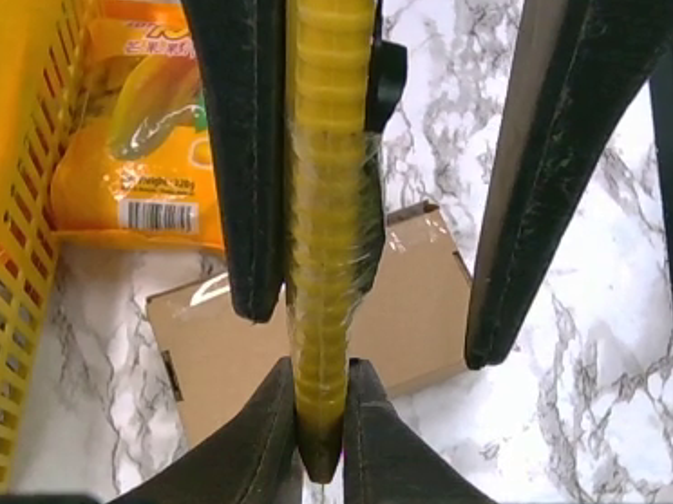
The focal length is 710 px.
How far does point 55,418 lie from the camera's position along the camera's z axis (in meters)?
0.42

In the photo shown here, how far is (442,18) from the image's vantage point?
22.25 inches

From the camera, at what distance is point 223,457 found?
91 mm

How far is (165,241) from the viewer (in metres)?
0.43

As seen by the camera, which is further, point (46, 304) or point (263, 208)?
point (46, 304)

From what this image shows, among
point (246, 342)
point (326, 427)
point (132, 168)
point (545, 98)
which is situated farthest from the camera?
point (132, 168)

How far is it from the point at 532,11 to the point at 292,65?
0.04 meters

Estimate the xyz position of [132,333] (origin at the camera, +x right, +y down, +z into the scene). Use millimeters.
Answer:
(-127, 51, 443)

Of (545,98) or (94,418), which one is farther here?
(94,418)

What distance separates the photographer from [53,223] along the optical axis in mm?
424

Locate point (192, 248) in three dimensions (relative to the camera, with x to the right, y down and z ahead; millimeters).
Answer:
(-94, -2, 470)

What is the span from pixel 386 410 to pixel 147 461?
1.099 feet

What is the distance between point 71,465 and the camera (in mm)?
407

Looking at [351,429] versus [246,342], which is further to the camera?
[246,342]

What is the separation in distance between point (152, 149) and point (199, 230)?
5.4 centimetres

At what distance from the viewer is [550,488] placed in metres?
0.41

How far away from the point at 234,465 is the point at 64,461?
36.3 cm

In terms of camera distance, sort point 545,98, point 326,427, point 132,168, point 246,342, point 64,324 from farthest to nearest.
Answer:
point 64,324, point 132,168, point 246,342, point 326,427, point 545,98

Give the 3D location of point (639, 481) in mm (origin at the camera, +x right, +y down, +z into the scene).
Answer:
(183, 138, 414)

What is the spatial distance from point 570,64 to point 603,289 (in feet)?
1.39

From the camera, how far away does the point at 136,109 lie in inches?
16.77

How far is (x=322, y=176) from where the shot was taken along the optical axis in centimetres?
8.7

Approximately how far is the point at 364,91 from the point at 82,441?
38.6cm
